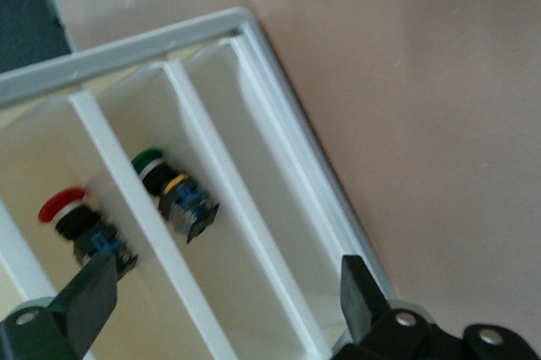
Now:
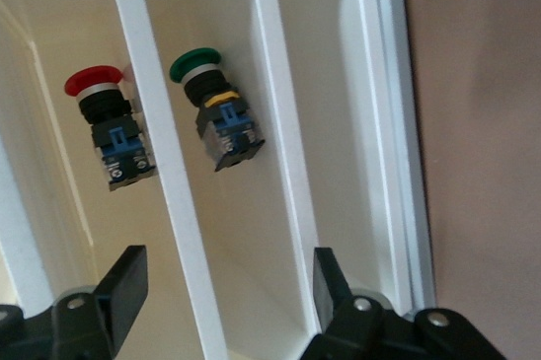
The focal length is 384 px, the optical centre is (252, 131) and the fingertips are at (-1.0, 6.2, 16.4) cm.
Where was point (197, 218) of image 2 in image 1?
[192, 274]
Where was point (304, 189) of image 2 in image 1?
[262, 228]
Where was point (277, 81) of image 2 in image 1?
[217, 153]
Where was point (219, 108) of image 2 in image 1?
[176, 191]
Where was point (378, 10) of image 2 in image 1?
[268, 83]
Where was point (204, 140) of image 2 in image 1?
[171, 221]
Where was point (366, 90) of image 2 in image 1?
[279, 139]
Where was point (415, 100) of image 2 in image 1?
[314, 134]
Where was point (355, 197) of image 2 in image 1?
[302, 224]
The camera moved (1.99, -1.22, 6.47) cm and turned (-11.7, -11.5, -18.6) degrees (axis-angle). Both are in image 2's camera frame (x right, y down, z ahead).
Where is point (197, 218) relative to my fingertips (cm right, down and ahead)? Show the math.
Same point in image 1: (192, 274)
Lens distortion: small
Corrected for the turn = (192, 274) rotated by (11.7, 11.5, 18.6) degrees = (242, 177)
Parallax in x = 242 − 197 = 45 px
Pixels from centre = 242 − 252 = -10 px
Depth = (focal length × move right − pixels from centre × move ahead) ÷ parallax = (384 × 1.99 − (-10) × 6.47) ÷ 45 = (764.16 − (-64.7)) ÷ 45 = 828.86 ÷ 45 = 18.4 cm
Right of the camera = (x − centre x) × depth ÷ focal length = (197 − 252) × 18.4 ÷ 384 = -2.6 cm
Down from the camera = (y − centre y) × depth ÷ focal length = (218 − 131) × 18.4 ÷ 384 = 4.2 cm
Offset = (right, down, depth) − fingertips = (-2.6, 4.2, 18.4) − (-1.0, 6.2, 16.4) = (-1.6, -2.0, 2.0) cm
Would the fingertips close on that exact spot? no
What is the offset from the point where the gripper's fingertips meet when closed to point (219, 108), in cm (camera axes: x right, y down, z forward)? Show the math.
Same point in image 1: (176, 191)
Lens distortion: small
Corrected for the turn = (176, 191) rotated by (11.7, 11.5, 18.6) degrees = (251, 98)
Parallax in x = 251 − 219 = 32 px
Pixels from centre = 251 − 252 = -1 px
Depth = (focal length × move right − pixels from centre × move ahead) ÷ parallax = (384 × 1.99 − (-1) × 6.47) ÷ 32 = (764.16 − (-6.47)) ÷ 32 = 770.63 ÷ 32 = 24.1 cm
Right of the camera = (x − centre x) × depth ÷ focal length = (219 − 252) × 24.1 ÷ 384 = -2.1 cm
Down from the camera = (y − centre y) × depth ÷ focal length = (108 − 131) × 24.1 ÷ 384 = -1.4 cm
Offset = (right, down, depth) − fingertips = (-2.1, -1.4, 24.1) − (-1.0, 6.2, 16.4) = (-1.1, -7.6, 7.7) cm
Would the fingertips close on that exact spot? no
